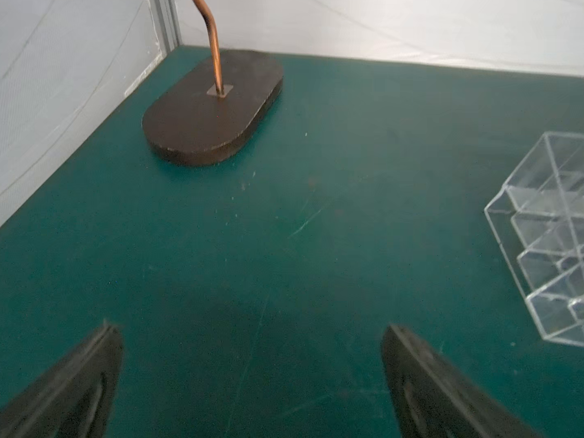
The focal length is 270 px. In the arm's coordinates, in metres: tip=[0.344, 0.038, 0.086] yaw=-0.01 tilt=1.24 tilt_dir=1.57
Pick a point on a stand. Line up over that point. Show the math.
Stand: pixel (212, 110)
Spot straight below the gripper: (256, 388)
Gap right in the picture ≈ -0.043 m
Gap up in the picture ≈ 0.227 m
Picture right, in the arm's axes = (cos(yaw), sin(yaw)) = (cos(-0.01), sin(-0.01)) = (1.000, -0.010)
Picture up, in the arm's axes = (-sin(yaw), cos(yaw)) = (0.010, 1.000)
Move = gap right × picture right + gap up × picture up = -0.043 × (1.000, -0.010) + 0.227 × (0.010, 1.000) = (-0.041, 0.227) m
Goal = tip + move = (0.344, 0.038) + (-0.041, 0.227) = (0.303, 0.265) m
Distance to move = √((-0.041)² + 0.227²) = 0.231 m
Already lined up (within 0.02 m)? 0.231 ≥ 0.02, so no
